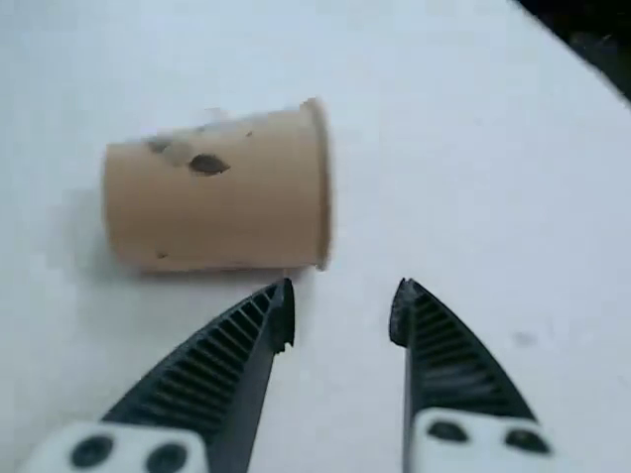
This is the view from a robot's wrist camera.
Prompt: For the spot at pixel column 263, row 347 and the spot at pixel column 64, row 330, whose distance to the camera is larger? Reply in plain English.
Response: Of the spot at pixel column 263, row 347 and the spot at pixel column 64, row 330, the more remote from the camera is the spot at pixel column 64, row 330.

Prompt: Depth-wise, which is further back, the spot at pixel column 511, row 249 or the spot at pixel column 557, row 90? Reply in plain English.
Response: Between the spot at pixel column 557, row 90 and the spot at pixel column 511, row 249, the one that lies farther from the camera is the spot at pixel column 557, row 90.

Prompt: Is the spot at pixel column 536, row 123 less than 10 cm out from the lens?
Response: no

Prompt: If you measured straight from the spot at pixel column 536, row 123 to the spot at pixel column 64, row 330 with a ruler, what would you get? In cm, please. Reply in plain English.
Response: The spot at pixel column 536, row 123 and the spot at pixel column 64, row 330 sit about 31.3 cm from each other.

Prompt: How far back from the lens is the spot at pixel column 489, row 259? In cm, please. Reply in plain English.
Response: The spot at pixel column 489, row 259 sits 24.5 cm from the camera.

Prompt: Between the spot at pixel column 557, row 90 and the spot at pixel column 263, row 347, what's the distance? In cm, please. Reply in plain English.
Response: The spot at pixel column 263, row 347 lies at a distance from the spot at pixel column 557, row 90 of about 33.1 cm.

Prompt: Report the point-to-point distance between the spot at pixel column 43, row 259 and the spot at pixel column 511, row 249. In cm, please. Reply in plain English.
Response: The segment joining the spot at pixel column 43, row 259 and the spot at pixel column 511, row 249 has a length of 23.9 cm.

